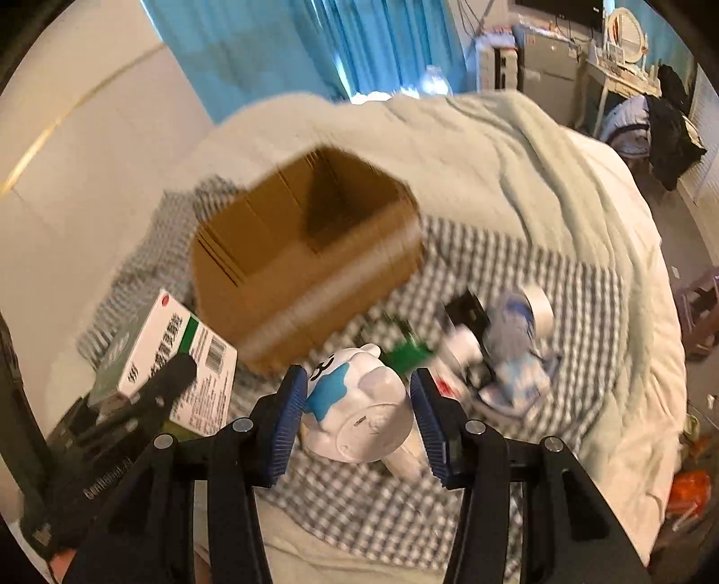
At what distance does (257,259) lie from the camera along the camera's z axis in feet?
1.279

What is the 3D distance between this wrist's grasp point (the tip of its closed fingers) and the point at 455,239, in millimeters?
321

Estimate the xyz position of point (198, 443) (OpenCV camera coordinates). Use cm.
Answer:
(-5.1, 4.5, 6.8)

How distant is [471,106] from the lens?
46.9cm

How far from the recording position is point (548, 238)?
0.337m

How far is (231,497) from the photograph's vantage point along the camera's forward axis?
0.048 metres

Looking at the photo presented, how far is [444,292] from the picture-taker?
0.355 metres

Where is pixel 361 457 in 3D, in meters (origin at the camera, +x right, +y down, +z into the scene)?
(0.001, 0.072, 0.114)

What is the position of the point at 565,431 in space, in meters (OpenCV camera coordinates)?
(0.248, 0.154, 0.237)

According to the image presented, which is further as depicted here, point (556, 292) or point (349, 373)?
point (556, 292)

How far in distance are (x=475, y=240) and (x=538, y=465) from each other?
369 millimetres

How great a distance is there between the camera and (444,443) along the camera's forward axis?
72mm

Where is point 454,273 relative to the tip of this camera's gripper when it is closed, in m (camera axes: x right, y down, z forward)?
(0.132, -0.078, 0.243)

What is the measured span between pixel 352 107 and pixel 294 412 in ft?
2.511

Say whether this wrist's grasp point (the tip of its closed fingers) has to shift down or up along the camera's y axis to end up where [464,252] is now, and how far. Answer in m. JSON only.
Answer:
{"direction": "up", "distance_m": 0.110}

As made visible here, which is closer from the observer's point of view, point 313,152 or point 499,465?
point 499,465

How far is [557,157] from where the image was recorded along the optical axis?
13.88 inches

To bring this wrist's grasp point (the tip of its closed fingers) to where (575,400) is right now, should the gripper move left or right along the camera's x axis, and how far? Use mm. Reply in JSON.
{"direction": "right", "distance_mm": 270}

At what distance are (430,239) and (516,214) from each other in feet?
0.473

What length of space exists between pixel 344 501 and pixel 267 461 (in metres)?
0.191

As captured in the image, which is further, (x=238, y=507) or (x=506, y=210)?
(x=506, y=210)

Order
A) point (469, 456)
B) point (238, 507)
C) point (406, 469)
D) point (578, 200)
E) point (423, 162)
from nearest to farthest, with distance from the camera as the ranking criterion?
1. point (238, 507)
2. point (469, 456)
3. point (406, 469)
4. point (578, 200)
5. point (423, 162)

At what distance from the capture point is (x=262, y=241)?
0.383 m

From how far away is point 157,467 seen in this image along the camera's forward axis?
0.051 meters

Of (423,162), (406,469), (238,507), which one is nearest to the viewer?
(238,507)

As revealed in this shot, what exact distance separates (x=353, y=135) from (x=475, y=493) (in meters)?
0.657

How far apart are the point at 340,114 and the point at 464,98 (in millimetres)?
321
